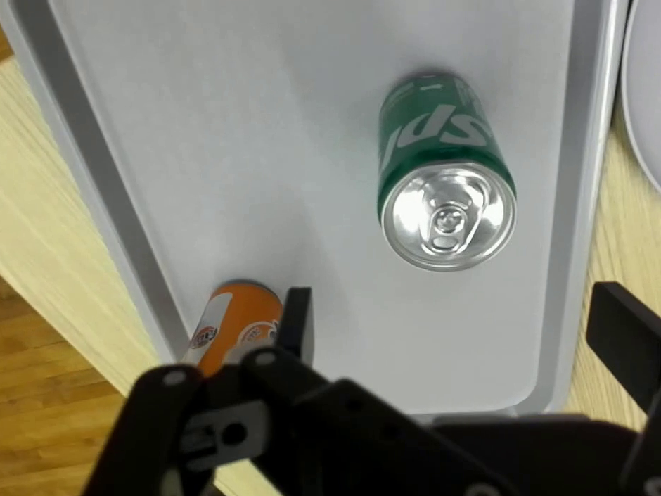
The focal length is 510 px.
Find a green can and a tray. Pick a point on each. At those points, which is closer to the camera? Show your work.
Green can: pixel (445, 180), depth ~ 19.5 cm
Tray: pixel (207, 97), depth ~ 28.8 cm
Depths: 19.5 < 28.8
Answer: green can
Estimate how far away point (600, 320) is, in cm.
15.0
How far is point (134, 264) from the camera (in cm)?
34.3
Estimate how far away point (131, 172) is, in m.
0.317
